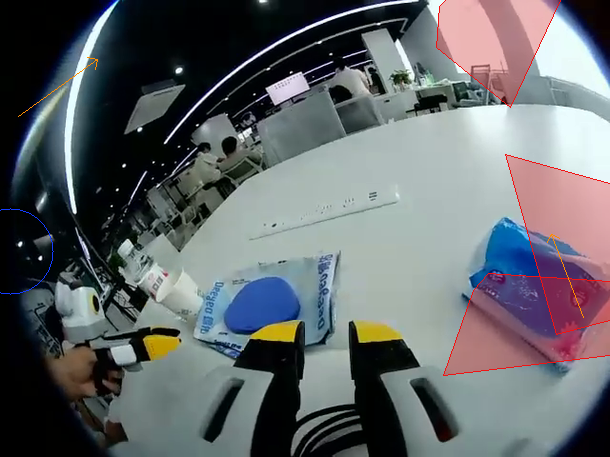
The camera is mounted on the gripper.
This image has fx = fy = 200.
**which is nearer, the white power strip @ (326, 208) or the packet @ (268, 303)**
packet

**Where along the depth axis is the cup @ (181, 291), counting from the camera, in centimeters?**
22.4

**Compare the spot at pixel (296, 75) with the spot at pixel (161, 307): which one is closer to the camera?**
spot at pixel (161, 307)

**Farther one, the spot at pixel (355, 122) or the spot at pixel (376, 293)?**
spot at pixel (355, 122)

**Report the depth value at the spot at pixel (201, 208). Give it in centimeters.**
440.5

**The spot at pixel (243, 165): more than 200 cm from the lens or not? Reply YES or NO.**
YES

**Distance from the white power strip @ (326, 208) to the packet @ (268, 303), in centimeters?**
21.1

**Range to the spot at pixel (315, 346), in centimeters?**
17.3

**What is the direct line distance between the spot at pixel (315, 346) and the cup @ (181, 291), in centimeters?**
20.0

